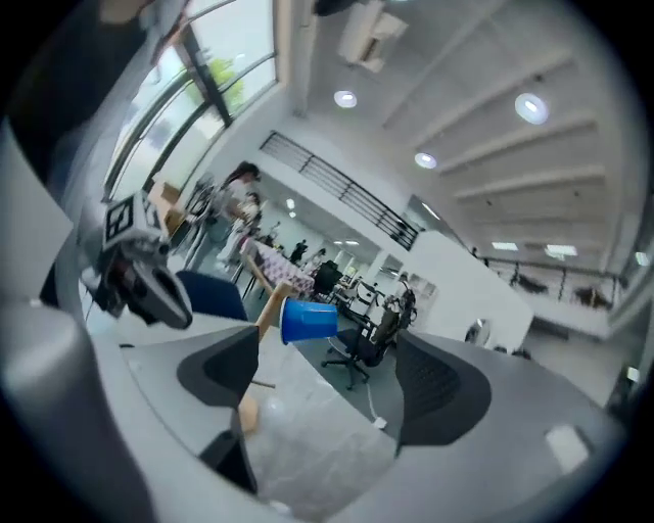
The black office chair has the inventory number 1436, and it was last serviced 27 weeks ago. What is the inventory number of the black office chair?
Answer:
Inventory number 1436.
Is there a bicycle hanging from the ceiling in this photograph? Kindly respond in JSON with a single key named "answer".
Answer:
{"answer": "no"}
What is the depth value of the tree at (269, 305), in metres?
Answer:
Around 0.23 m
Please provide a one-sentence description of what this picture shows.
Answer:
The picture is a wide-angle view, past grey and black gripper parts, of a bright indoor workspace with a blue cup, an office chair, large windows and several people in the background.
